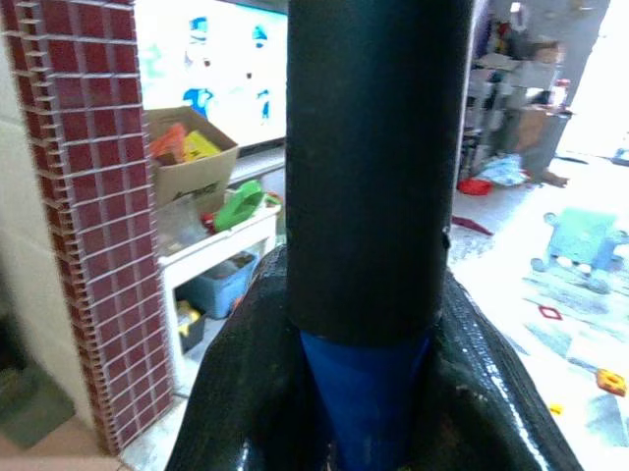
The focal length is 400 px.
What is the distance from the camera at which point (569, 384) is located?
1090 millimetres

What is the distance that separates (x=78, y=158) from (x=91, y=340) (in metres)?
0.339

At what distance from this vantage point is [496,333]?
6.5 centimetres

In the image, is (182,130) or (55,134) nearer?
(55,134)

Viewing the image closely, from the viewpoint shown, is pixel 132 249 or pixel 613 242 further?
pixel 613 242

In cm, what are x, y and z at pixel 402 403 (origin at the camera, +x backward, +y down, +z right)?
(-6.0, 2.6, 1.3)

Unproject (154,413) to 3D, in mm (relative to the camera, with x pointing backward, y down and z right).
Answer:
(-918, 422, -368)

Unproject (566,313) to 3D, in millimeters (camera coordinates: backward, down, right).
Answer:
(-1372, 285, 874)

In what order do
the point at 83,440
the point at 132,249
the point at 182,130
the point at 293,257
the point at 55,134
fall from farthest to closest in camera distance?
the point at 182,130
the point at 83,440
the point at 132,249
the point at 55,134
the point at 293,257

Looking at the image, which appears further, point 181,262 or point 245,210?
point 245,210

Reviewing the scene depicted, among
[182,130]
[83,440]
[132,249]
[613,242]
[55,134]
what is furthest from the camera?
[613,242]

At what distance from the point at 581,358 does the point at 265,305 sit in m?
1.419

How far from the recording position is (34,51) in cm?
53.7

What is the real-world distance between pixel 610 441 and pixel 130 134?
1.250 meters

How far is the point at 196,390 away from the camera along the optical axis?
5.6 centimetres

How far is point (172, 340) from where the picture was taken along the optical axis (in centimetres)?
93.6

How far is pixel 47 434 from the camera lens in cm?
89.2

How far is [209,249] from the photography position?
0.996 m

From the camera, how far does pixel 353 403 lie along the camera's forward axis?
0.059 m

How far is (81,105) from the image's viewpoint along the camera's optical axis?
0.601 meters

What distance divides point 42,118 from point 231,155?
61.4cm

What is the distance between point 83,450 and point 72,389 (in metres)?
0.133

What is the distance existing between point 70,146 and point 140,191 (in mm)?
149
